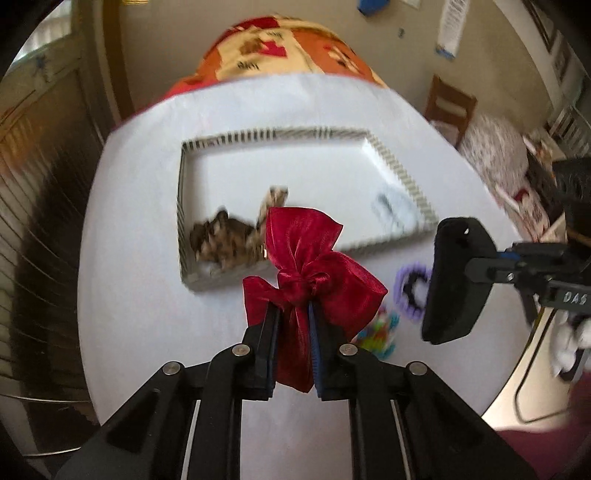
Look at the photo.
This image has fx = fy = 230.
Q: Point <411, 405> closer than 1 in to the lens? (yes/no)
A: no
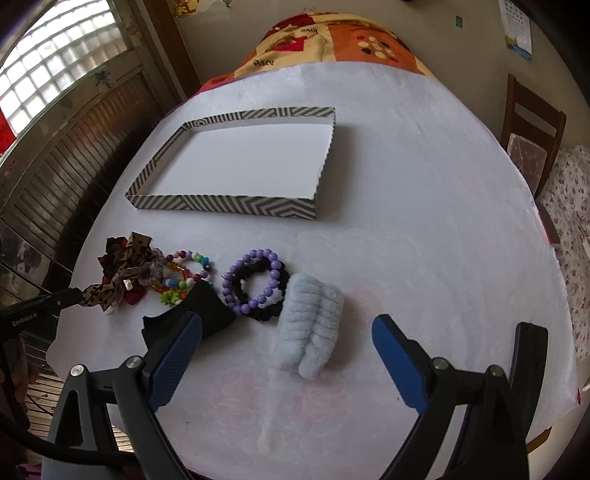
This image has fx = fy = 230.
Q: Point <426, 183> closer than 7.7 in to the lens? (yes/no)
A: no
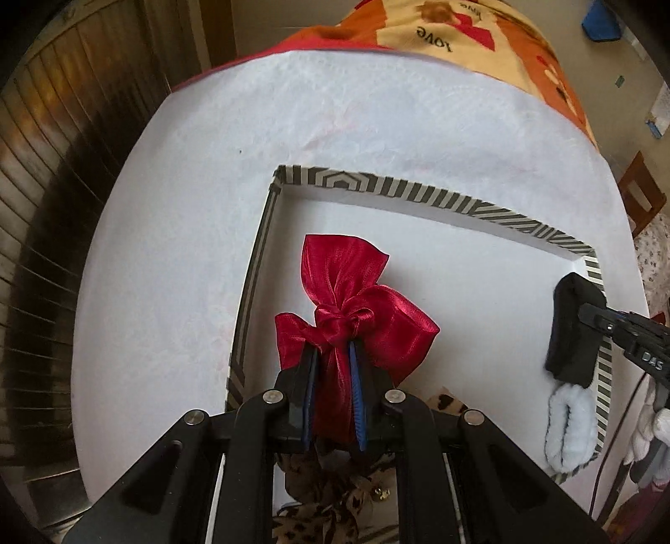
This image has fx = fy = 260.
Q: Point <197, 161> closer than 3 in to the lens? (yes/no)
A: no
